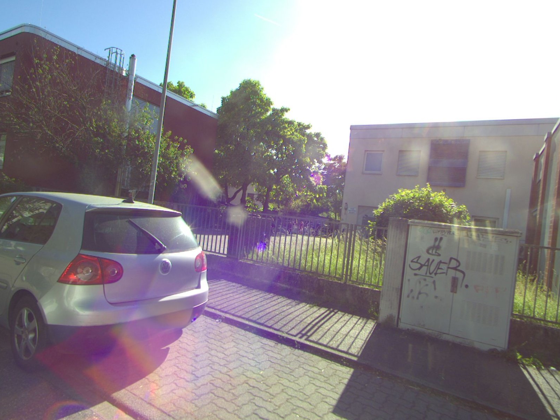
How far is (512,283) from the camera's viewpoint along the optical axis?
4.45 metres

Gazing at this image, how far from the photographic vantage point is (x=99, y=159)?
56.6ft

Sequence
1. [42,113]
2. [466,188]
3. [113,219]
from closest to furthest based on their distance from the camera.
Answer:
[113,219]
[42,113]
[466,188]

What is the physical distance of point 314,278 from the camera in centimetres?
656

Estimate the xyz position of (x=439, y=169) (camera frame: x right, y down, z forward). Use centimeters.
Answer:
(957, -231, 2088)

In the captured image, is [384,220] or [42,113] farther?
[42,113]

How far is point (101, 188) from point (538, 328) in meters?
21.1

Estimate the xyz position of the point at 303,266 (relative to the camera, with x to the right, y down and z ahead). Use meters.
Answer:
(0.49, 1.14, 7.18)

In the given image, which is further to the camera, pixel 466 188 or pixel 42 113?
pixel 466 188

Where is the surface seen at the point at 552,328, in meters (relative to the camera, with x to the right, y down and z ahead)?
(3.74, 1.57, 4.72)

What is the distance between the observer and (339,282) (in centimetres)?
630

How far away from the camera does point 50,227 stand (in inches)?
118

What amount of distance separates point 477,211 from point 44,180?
23.6 metres

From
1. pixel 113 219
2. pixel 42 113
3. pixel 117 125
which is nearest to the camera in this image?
pixel 113 219

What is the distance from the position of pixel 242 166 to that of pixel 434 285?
944 inches

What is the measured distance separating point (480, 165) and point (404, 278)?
18.1 meters

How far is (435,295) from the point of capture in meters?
4.88

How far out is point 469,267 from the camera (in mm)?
4720

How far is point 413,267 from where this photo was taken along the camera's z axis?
5.05 m

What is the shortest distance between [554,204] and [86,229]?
10.3 m

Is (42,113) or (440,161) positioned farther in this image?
(440,161)

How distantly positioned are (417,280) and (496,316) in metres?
1.04

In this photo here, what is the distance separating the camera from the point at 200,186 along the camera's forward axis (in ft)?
89.8
